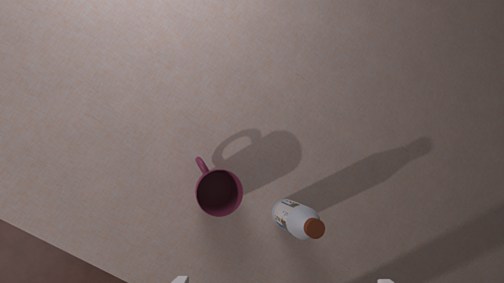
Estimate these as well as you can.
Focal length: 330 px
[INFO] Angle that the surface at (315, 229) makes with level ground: 0°
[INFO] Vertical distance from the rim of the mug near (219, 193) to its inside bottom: 7.0 cm
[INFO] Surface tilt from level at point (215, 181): 0°
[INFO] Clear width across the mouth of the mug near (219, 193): 7.5 cm
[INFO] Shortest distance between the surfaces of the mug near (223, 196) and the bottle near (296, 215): 8.1 cm
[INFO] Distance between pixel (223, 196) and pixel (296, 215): 14.7 cm
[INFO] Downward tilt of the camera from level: 76°
